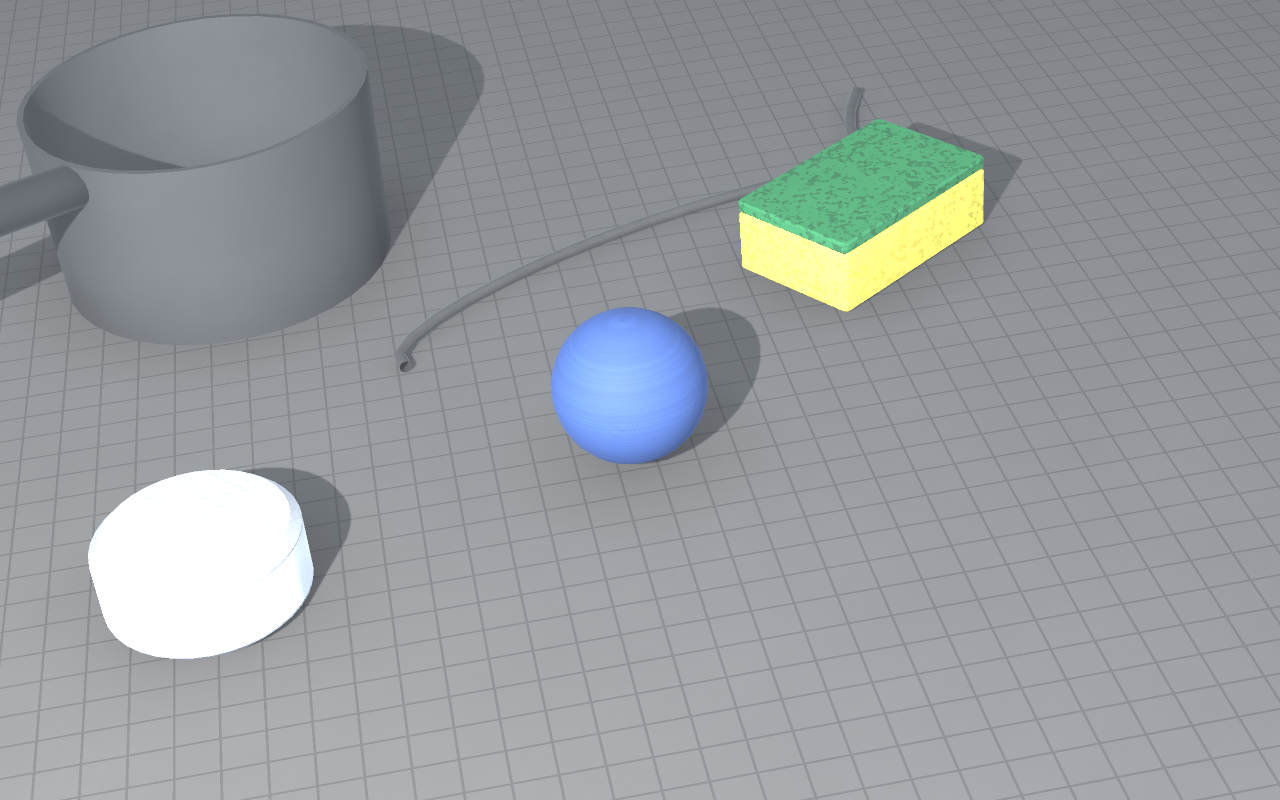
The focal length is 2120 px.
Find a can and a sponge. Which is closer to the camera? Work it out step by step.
Can: at (201, 564), depth ≈ 82.1 cm
Sponge: at (861, 213), depth ≈ 99.3 cm
Depths: 82.1 < 99.3
Closer to the camera: can
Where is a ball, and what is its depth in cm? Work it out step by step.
Location: (629, 385)
Opposite edges: (551, 385), (707, 385)
Apparent span = 707 − 551 = 156 px
Real span ≈ 6.5 cm
Depth = focal length × real span / apparent span = 2120 × 6.5 / 156 = 88.3 cm
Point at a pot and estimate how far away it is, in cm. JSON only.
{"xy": [216, 218], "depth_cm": 97.9}
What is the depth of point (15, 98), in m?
1.260
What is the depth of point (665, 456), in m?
0.914
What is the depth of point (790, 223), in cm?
99.2
